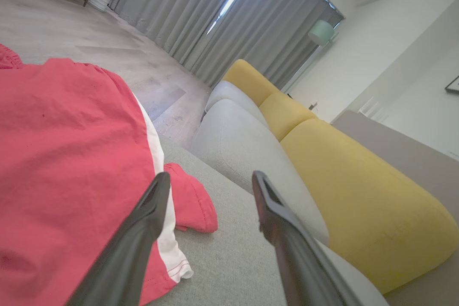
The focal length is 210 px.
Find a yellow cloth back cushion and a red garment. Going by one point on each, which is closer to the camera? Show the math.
Yellow cloth back cushion: pixel (392, 228), depth ≈ 67.1 cm
Red garment: pixel (49, 151), depth ≈ 16.3 cm
Compare the depths: 16.3 < 67.1
Closer: red garment
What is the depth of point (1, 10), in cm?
107.3
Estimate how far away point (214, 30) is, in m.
3.112
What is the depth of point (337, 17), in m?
2.944
